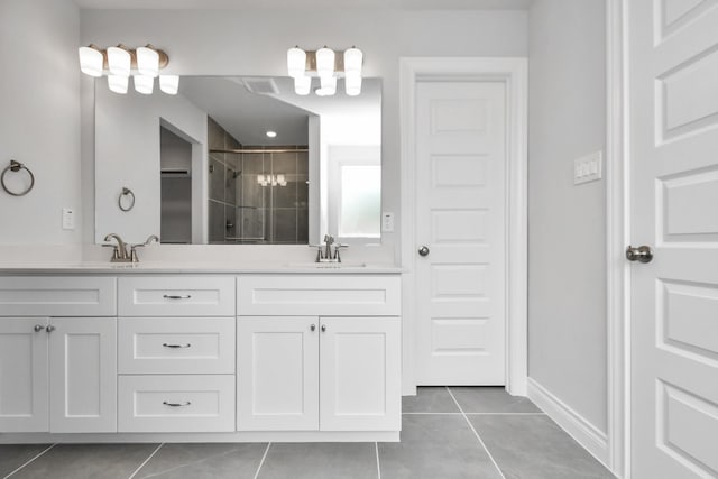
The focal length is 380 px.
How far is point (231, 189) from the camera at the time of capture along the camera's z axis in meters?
2.32

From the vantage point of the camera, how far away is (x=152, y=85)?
7.47 ft

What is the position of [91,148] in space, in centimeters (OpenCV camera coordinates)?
(-161, -55, 229)

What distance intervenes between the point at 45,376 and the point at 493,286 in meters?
2.35

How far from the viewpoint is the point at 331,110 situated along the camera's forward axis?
2312 millimetres

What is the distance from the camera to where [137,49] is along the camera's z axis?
7.25 feet

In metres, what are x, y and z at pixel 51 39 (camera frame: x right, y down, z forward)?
(-1.70, -1.10, 2.10)

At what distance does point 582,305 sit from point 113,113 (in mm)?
2792

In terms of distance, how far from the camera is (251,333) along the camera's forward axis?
168 cm

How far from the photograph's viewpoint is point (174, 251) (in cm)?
231

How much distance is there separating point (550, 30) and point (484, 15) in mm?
438

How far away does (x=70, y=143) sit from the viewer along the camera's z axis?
2209 millimetres

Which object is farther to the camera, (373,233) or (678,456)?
(373,233)

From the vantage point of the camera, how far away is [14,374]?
1.65m

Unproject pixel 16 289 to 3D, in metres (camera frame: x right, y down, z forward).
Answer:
(-1.50, 0.22, 1.67)

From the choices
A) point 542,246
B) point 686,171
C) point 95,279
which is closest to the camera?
point 686,171

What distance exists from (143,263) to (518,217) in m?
2.28

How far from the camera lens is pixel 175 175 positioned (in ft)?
7.59

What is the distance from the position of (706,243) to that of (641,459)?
0.84m

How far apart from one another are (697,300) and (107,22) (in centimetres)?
315

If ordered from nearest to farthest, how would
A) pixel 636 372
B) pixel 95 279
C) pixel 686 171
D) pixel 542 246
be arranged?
pixel 686 171 < pixel 636 372 < pixel 95 279 < pixel 542 246

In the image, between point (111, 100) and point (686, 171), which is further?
point (111, 100)
